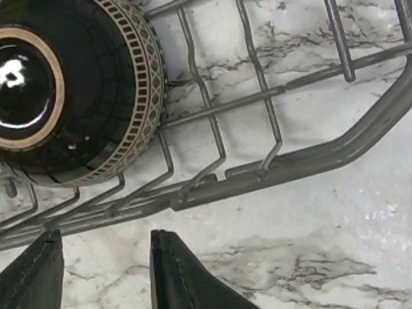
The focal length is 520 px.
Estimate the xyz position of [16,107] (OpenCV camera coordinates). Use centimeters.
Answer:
(-8.3, -2.1, 22.2)

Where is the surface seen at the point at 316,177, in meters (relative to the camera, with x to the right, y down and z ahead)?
(0.056, 0.012, 0.279)

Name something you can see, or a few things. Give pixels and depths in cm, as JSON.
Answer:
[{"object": "dark bowl", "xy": [60, 77], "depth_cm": 21.9}]

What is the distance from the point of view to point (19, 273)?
4.07 inches

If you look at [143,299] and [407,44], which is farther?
[143,299]

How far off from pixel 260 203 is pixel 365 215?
0.052 metres

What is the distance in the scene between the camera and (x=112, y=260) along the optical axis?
0.310 meters

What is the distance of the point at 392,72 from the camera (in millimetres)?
263

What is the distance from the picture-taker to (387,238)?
277 millimetres

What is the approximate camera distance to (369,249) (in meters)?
0.279

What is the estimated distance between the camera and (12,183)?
314 mm

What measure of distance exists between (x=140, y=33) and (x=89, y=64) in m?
0.030

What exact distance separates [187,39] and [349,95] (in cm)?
8.6

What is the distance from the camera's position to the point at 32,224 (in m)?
0.309

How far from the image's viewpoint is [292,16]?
0.268 metres

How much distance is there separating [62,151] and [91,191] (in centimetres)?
7.3

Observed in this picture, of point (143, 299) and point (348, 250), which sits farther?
point (143, 299)

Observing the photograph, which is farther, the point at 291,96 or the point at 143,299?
the point at 143,299
